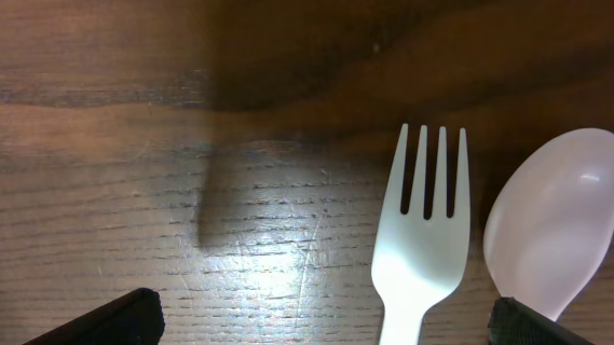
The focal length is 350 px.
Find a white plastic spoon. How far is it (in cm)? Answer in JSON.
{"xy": [557, 205], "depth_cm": 9.4}
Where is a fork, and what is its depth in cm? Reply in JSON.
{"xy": [420, 248], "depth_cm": 9.8}
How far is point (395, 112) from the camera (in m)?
0.095
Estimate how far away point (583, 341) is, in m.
0.070
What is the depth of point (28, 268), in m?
0.122
